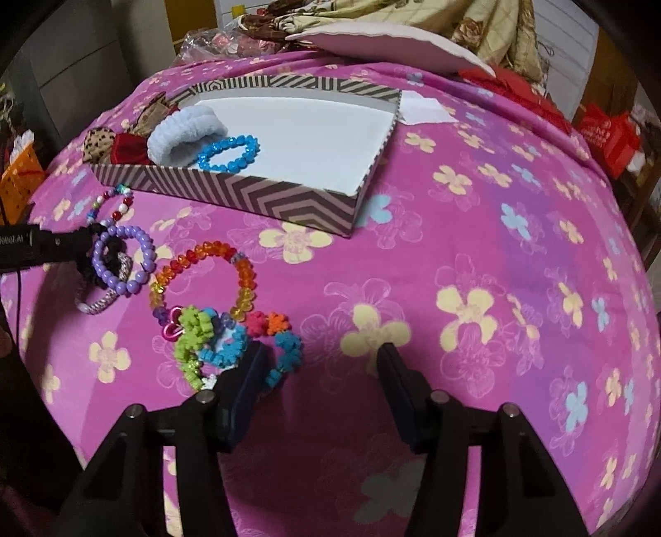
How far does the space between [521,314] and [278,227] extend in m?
0.182

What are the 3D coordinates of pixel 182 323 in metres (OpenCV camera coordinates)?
(-0.074, 0.022, 0.121)

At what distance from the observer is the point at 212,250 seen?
15.5cm

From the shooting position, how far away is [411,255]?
156 millimetres

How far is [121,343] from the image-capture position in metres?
0.127

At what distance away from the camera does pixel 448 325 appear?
13.2 centimetres

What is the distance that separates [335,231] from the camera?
0.159m

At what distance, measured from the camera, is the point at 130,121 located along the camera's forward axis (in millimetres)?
301

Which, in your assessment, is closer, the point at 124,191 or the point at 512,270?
the point at 512,270

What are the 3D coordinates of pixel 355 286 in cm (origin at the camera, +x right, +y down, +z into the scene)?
(2.1, 0.2, 14.6)

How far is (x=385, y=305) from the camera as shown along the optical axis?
0.459 feet

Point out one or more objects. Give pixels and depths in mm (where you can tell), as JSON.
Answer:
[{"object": "white scrunchie", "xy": [181, 132], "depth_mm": 175}, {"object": "orange crystal bracelet", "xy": [203, 276]}, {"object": "purple bead bracelet", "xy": [123, 260]}, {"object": "white paper", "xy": [425, 108], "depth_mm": 275}, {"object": "flower-bead bracelet", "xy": [235, 343]}, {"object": "blue bead bracelet", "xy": [229, 155]}]

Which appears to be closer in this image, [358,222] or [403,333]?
[403,333]

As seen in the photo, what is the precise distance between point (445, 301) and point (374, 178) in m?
0.116

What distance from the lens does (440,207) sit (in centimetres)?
17.9

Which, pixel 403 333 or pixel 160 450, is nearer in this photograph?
pixel 160 450

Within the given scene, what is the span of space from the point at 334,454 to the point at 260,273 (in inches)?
4.35

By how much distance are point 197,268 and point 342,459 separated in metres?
0.142
